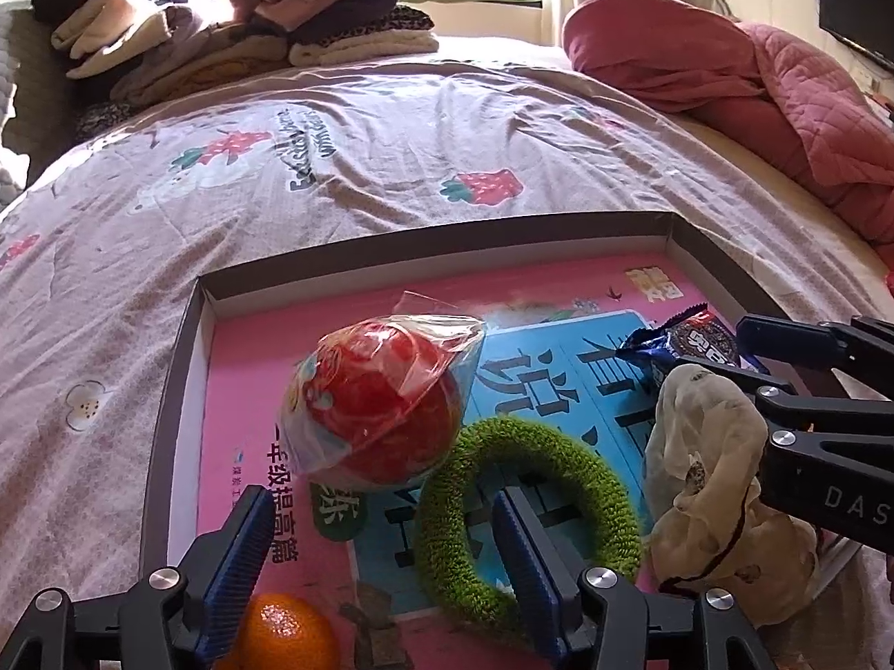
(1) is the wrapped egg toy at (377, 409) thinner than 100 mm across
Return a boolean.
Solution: True
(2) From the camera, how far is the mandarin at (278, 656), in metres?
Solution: Roughly 0.090 m
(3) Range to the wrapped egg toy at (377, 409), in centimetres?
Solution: Roughly 10.6 cm
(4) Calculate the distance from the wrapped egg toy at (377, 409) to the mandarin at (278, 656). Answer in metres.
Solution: Roughly 0.070 m
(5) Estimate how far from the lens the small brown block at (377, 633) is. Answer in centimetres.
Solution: Roughly 11.8 cm
